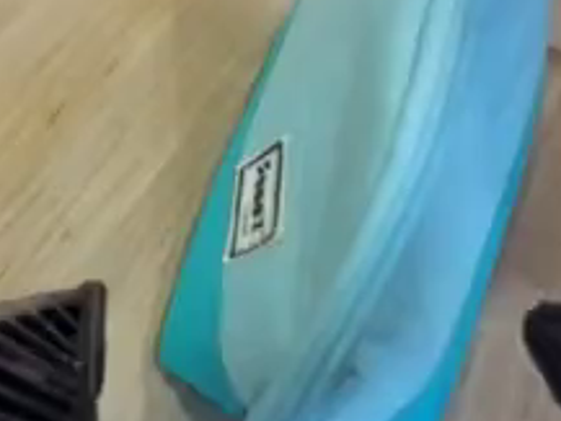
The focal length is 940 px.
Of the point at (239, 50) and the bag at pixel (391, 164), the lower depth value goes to the bag at pixel (391, 164).
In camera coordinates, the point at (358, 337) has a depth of 20.5 cm.
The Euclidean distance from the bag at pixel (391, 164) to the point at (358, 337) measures 3.8 cm.
